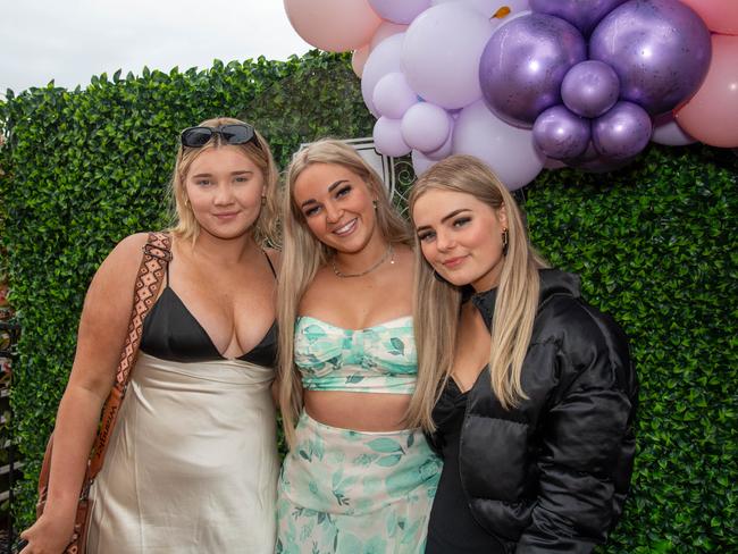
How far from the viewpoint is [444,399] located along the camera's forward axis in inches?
75.0

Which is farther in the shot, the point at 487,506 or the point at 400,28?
the point at 400,28

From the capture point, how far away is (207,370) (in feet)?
7.04

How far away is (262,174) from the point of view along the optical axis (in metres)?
2.36

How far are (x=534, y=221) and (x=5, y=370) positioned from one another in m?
4.13

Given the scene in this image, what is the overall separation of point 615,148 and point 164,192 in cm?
306

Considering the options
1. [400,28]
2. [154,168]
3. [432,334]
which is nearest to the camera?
[432,334]

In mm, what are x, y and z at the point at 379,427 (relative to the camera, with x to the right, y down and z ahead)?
(38, 534, 2141)

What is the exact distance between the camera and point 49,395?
4273mm

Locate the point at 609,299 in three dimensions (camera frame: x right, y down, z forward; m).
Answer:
(1.14, 0.11, 2.87)

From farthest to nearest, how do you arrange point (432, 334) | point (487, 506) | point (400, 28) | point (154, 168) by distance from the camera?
point (154, 168) > point (400, 28) > point (432, 334) > point (487, 506)

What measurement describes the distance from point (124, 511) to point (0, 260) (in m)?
3.13

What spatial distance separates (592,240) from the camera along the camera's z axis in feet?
9.45

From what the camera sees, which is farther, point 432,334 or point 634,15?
point 432,334

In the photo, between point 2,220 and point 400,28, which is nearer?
point 400,28

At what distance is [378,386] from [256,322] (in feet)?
1.71

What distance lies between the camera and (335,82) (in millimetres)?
3494

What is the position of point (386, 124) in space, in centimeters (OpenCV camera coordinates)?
(7, -62, 246)

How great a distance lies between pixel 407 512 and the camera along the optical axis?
208cm

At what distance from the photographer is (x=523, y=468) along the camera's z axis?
1.61 metres

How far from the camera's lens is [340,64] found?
11.4 feet

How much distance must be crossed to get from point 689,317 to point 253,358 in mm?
1936

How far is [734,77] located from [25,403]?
465 centimetres
